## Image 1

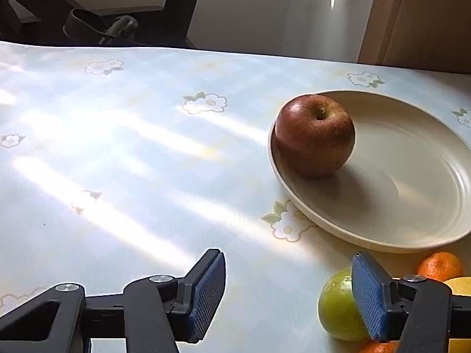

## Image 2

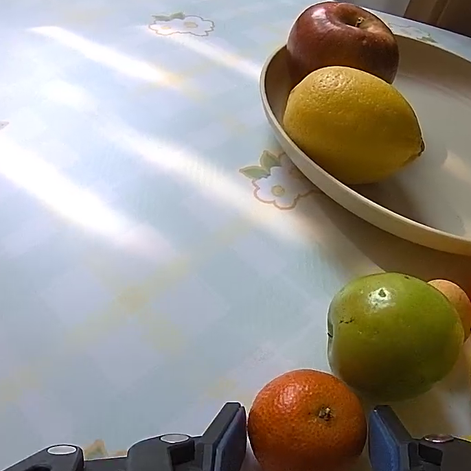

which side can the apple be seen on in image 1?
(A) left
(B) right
(B)

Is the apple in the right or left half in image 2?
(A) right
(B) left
(A)

